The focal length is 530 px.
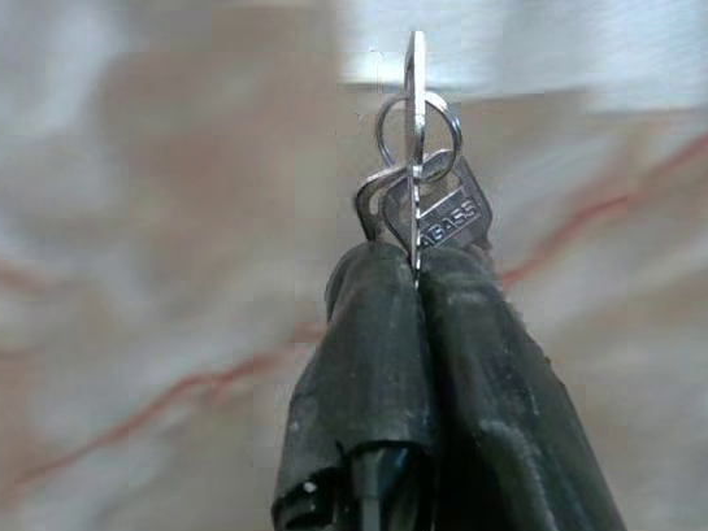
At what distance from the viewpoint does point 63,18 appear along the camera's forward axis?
0.115 meters

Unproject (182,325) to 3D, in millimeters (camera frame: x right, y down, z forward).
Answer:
(-47, 16, 143)

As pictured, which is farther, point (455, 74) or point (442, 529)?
point (455, 74)

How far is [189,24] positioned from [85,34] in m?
0.023

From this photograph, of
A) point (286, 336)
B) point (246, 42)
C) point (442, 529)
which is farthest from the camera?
point (286, 336)

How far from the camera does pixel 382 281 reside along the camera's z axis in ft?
0.246

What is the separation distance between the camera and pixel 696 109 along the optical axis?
0.142 m

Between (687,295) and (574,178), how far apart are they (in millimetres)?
63

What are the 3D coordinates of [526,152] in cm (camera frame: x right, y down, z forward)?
(4.6, -3.0, 13.6)

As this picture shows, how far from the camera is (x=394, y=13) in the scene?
12.3 cm

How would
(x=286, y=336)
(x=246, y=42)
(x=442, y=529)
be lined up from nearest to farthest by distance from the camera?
1. (x=442, y=529)
2. (x=246, y=42)
3. (x=286, y=336)

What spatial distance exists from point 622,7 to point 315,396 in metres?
0.128

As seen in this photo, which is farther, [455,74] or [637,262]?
[637,262]

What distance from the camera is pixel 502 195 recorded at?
5.41 inches

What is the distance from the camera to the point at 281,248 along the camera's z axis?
0.136 m

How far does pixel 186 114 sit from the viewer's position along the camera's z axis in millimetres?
125

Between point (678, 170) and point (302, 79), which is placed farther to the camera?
point (678, 170)

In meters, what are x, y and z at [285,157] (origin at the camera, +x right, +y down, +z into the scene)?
(-0.017, -0.027, 0.129)

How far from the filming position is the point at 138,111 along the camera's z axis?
0.124 meters

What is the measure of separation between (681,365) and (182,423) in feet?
0.544

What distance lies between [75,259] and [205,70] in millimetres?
58

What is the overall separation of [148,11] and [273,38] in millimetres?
27

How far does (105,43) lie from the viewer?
0.118 m
